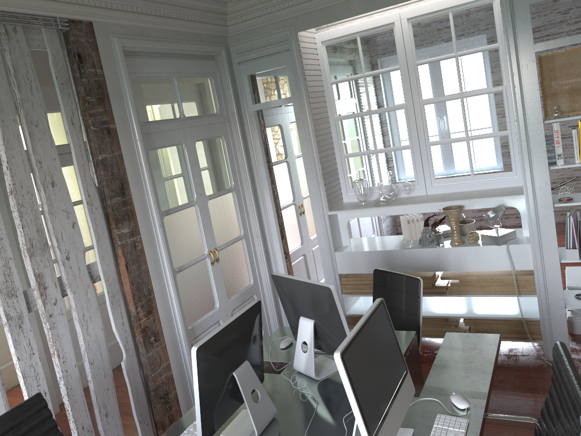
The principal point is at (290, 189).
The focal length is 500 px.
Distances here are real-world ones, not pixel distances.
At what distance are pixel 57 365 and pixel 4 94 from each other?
4.67ft

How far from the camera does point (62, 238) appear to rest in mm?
2738

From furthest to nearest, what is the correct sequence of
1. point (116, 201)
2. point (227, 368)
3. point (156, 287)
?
point (156, 287) → point (116, 201) → point (227, 368)

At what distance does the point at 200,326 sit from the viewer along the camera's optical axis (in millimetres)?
3654

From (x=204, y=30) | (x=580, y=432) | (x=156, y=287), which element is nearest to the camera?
(x=580, y=432)

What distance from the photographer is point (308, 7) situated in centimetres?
380

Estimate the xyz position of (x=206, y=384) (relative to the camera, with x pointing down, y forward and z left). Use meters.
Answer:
(0.75, 1.95, 0.32)

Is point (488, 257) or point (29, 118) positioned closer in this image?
point (29, 118)

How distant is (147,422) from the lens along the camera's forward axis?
3131mm

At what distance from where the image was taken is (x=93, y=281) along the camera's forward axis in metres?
2.91

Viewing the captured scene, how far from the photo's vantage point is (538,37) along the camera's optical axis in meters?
6.48

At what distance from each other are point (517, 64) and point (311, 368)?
234cm

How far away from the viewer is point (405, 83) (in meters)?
3.97

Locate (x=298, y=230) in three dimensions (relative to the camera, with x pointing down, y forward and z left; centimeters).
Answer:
(42, 515, -8)

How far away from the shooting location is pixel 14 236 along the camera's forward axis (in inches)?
160

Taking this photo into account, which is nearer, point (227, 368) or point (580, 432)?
point (580, 432)

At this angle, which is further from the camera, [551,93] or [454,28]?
[454,28]

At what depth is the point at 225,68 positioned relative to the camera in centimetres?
416

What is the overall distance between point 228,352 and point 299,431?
1.43 ft

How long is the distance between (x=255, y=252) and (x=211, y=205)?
0.68 metres

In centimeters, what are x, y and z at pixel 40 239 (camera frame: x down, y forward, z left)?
(26, 262, 130)

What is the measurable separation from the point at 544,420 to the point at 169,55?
318 cm

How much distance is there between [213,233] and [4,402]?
1820mm
